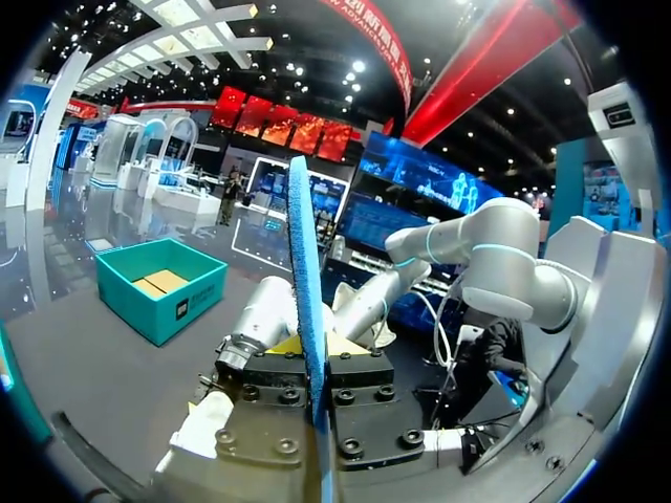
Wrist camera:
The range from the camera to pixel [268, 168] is 6229 mm.
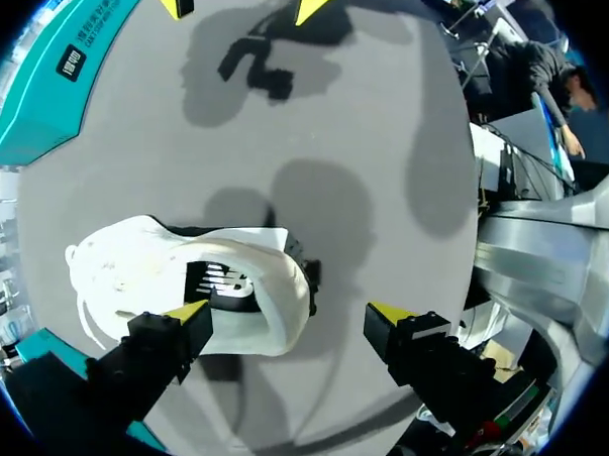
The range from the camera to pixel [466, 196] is 237 mm.
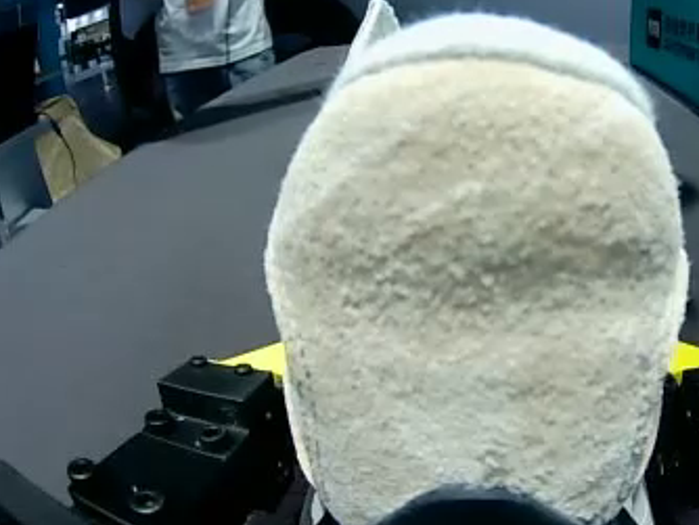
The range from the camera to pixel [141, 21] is 2569 mm.
